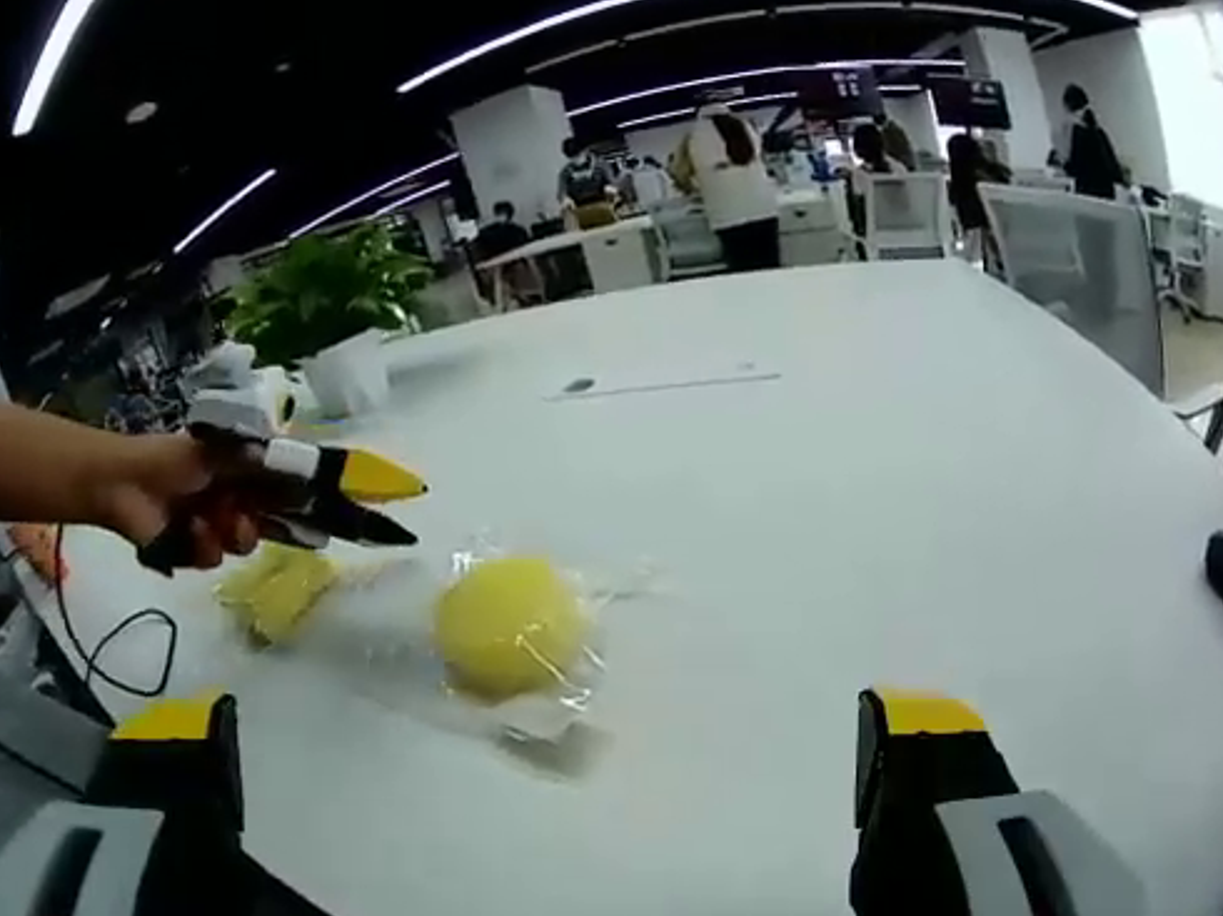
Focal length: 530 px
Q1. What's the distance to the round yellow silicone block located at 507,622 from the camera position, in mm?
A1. 271mm

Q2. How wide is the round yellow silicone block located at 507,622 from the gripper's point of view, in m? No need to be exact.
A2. 0.09m

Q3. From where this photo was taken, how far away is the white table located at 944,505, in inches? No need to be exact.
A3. 11in

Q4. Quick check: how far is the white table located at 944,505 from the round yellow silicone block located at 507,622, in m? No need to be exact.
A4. 0.30m

